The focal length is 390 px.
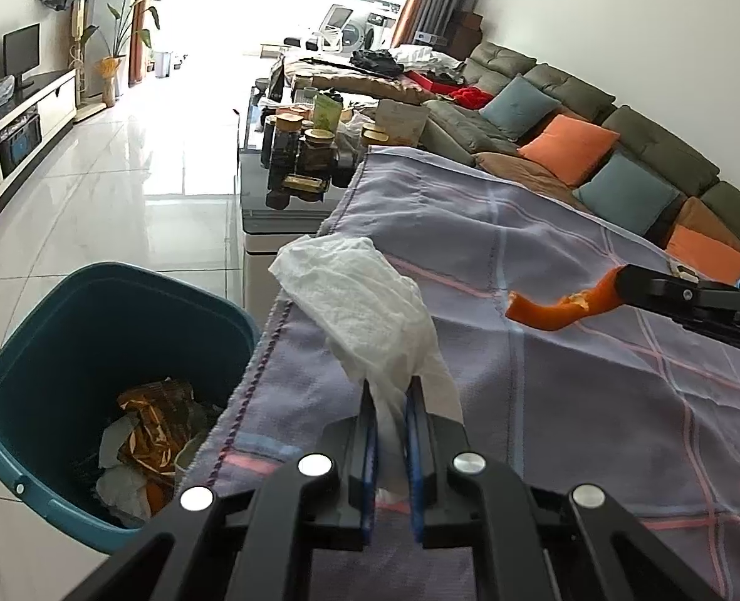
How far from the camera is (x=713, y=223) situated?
1082 mm

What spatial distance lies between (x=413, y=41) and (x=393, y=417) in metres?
3.687

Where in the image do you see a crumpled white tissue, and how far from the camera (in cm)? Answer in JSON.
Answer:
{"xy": [362, 301], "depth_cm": 11.8}

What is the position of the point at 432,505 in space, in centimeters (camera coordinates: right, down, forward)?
(1.2, 4.2, 7.1)

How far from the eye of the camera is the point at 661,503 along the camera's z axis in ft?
0.515

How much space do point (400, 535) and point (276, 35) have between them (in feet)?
15.641

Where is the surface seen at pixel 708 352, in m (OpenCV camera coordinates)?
(0.361, 0.059, 0.291)

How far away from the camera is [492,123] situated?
1.986 metres

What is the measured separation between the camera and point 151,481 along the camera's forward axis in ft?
0.890

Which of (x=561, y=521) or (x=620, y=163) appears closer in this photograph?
(x=561, y=521)

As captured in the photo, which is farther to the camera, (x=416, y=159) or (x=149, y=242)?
(x=149, y=242)

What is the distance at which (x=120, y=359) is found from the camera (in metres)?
0.293

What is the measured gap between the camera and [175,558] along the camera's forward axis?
4.9 centimetres

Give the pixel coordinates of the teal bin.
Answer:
(49, 313)

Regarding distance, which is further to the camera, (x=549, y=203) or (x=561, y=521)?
(x=549, y=203)

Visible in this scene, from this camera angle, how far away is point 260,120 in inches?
50.95

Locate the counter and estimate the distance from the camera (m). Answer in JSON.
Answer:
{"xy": [560, 419], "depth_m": 0.189}

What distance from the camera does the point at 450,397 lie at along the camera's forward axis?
11.9 centimetres

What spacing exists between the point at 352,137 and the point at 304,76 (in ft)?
2.957

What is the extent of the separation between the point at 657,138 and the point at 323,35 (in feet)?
9.668
